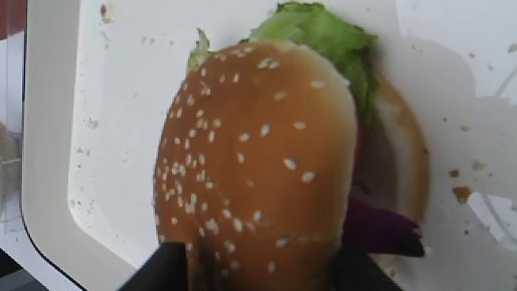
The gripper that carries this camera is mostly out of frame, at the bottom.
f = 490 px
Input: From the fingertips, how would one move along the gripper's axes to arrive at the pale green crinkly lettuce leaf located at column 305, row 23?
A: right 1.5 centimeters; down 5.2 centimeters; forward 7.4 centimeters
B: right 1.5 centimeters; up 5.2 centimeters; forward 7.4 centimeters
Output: B: right 1.5 centimeters; up 5.2 centimeters; forward 7.4 centimeters
